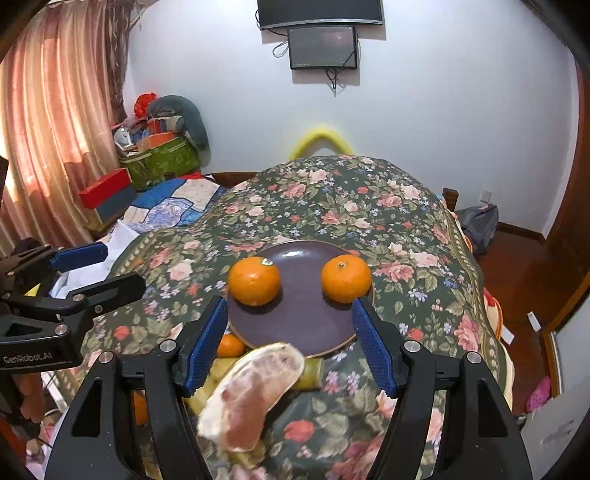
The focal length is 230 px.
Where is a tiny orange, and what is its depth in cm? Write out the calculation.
Pixel: (347, 274)
Edge pixels: (323, 290), (367, 266)
Apparent size = sqrt((367 - 323)**2 + (290 - 266)**2) = 50 px
Real size ~ 6.1 cm
Depth = focal length * real size / apparent size = 230 * 6.1 / 50 = 28.1 cm
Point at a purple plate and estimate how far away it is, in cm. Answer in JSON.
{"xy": [304, 319], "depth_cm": 27.0}
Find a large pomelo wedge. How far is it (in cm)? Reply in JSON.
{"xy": [232, 415], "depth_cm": 13.6}
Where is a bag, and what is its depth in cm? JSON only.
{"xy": [478, 222], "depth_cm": 99.3}
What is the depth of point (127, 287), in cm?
11.0
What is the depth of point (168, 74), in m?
1.24
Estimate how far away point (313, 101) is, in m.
1.20
